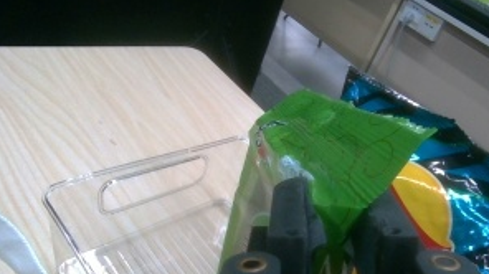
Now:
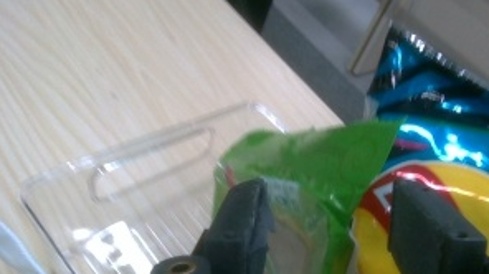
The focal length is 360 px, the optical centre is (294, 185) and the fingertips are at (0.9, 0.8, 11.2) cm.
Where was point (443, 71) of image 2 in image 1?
[386, 97]
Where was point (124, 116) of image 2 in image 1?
[120, 158]
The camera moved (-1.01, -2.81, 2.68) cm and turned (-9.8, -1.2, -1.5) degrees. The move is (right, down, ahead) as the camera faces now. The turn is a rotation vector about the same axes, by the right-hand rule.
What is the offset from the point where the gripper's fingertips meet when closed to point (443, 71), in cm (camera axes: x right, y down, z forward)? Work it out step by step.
Match in image 1: (386, 97)
Lens distortion: small
With the camera's turn undone = (386, 97) rotated by (9.8, 1.2, 1.5) degrees = (403, 30)
Shift in y = 30 - 71 = -41 px
Pixels from centre = 30 - 185 = -155 px
Depth = (focal length * move down - pixels from centre * move ahead) / shift = (360 * (-2.81) - (-155) * 2.68) / (-41) = (-1011.6 - (-415.4)) / (-41) = -596.2 / (-41) = 14.5 cm
Right of the camera = (x - centre x) * depth / focal length = (443 - 294) * 14.5 / 360 = 6.0 cm
Down from the camera = (y - centre y) * depth / focal length = (71 - 185) * 14.5 / 360 = -4.6 cm
From the fingertips = (right, down, depth) - fingertips = (6.0, -4.6, 14.5) - (0.9, 0.8, 11.2) = (5.1, -5.4, 3.3) cm
Would the fingertips close on that exact spot? no
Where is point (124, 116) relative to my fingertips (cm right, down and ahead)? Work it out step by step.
Match in image 1: (120, 158)
Lens distortion: small
With the camera's turn undone = (120, 158) rotated by (9.8, 1.2, 1.5) degrees = (126, 91)
Shift in y = 91 - 116 = -25 px
Pixels from centre = 91 - 185 = -94 px
Depth = (focal length * move down - pixels from centre * move ahead) / shift = (360 * (-2.81) - (-94) * 2.68) / (-25) = (-1011.6 - (-251.92)) / (-25) = -759.68 / (-25) = 30.4 cm
Right of the camera = (x - centre x) * depth / focal length = (124 - 294) * 30.4 / 360 = -14.4 cm
Down from the camera = (y - centre y) * depth / focal length = (116 - 185) * 30.4 / 360 = -5.8 cm
From the fingertips = (right, down, depth) - fingertips = (-14.4, -5.8, 30.4) - (0.9, 0.8, 11.2) = (-15.3, -6.6, 19.2) cm
Would the fingertips close on that exact spot? no
